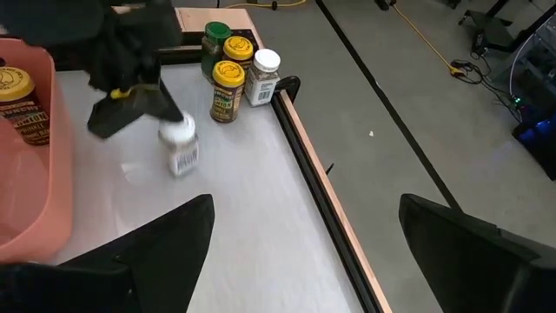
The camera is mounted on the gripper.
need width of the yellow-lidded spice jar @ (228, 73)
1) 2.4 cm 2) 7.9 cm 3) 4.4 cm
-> 3) 4.4 cm
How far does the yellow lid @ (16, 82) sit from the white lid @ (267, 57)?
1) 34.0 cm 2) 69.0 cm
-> 1) 34.0 cm
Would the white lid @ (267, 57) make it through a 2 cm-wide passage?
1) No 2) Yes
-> 1) No
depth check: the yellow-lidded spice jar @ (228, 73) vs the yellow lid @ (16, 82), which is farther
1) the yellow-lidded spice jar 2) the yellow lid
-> 1) the yellow-lidded spice jar
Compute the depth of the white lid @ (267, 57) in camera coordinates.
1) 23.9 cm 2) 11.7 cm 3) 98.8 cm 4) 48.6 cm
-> 4) 48.6 cm
